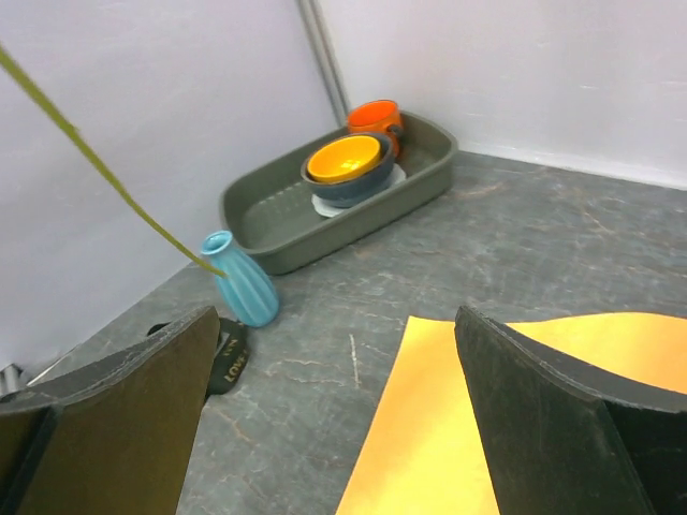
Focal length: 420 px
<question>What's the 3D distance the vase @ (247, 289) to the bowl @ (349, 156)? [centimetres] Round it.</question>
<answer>Looks like 27 cm.</answer>
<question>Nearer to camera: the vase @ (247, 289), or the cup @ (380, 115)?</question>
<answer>The vase is closer to the camera.</answer>
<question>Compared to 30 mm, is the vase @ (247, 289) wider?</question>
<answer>Yep</answer>
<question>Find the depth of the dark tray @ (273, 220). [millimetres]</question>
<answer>705 mm.</answer>
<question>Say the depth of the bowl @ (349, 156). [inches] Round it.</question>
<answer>About 25 in from the camera.</answer>
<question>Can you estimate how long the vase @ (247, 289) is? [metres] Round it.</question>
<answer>0.12 m or so.</answer>
